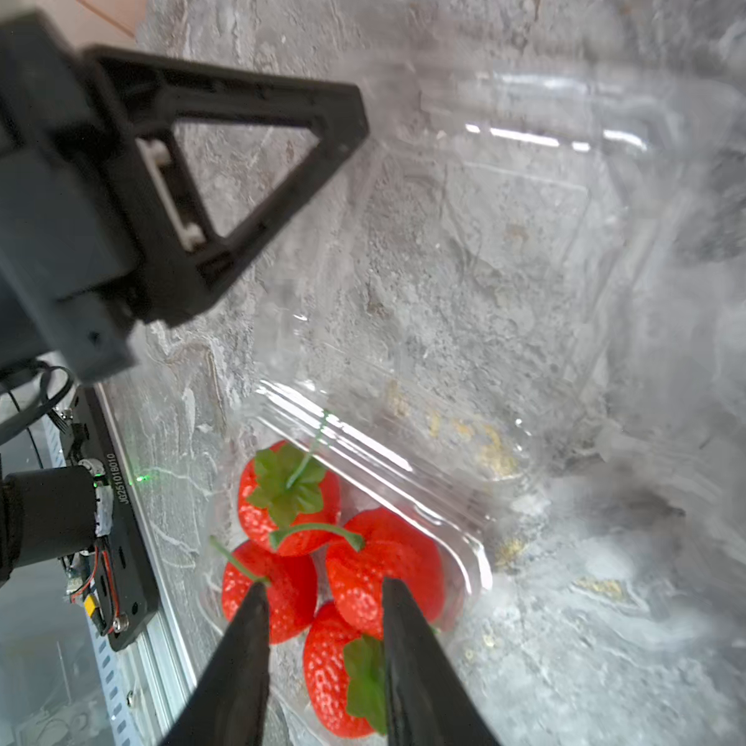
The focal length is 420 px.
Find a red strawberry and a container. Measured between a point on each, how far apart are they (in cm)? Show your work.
Red strawberry: at (273, 503), depth ≈ 16.3 cm
Container: at (438, 330), depth ≈ 16.3 cm
Gap across the image ≈ 9.0 cm
Depth gap = 16.3 - 16.3 = 0.0 cm
Straight-line distance = sqrt(gap across the image^2 + depth gap^2) = sqrt(9.0^2 + 0.0^2) = 9.0 cm
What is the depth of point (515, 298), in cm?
14.5
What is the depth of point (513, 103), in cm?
14.8
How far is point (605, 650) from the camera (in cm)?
12.3
